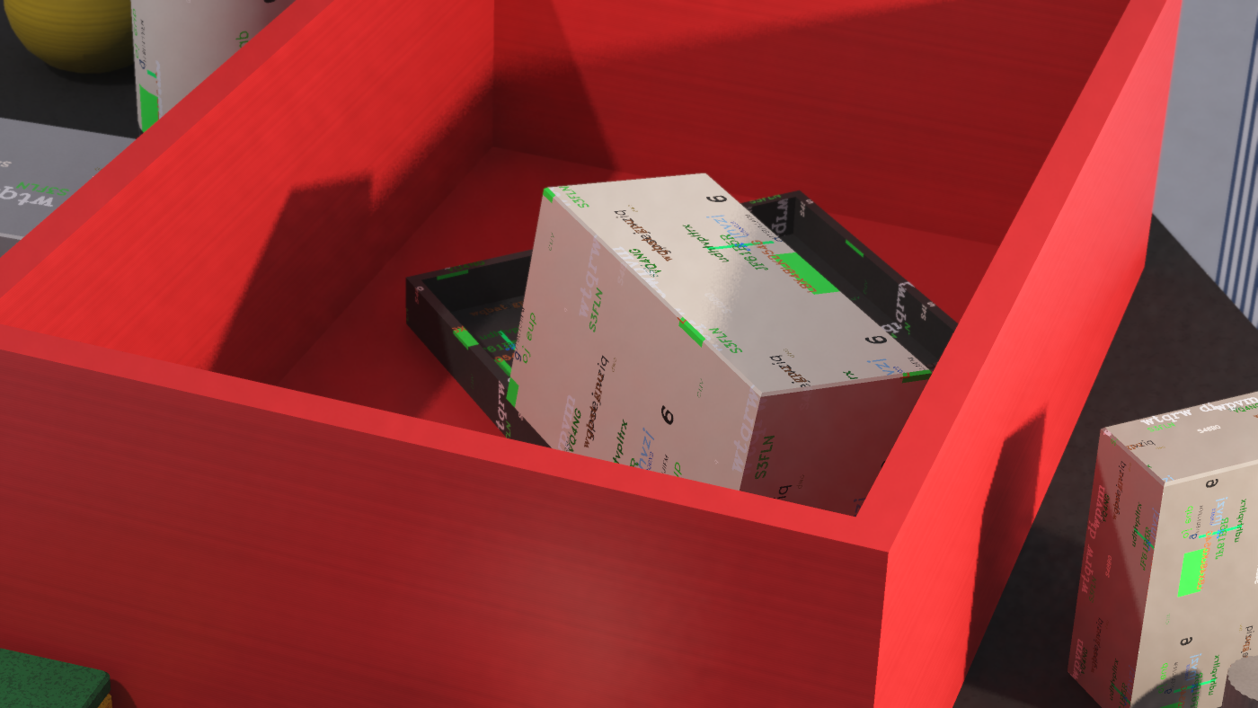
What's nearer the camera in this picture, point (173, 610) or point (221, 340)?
point (173, 610)

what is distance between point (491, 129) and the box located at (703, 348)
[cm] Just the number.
31.2

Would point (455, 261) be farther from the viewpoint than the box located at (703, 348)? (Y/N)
Y

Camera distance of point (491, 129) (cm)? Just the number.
110.4

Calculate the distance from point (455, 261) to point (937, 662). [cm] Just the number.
30.9

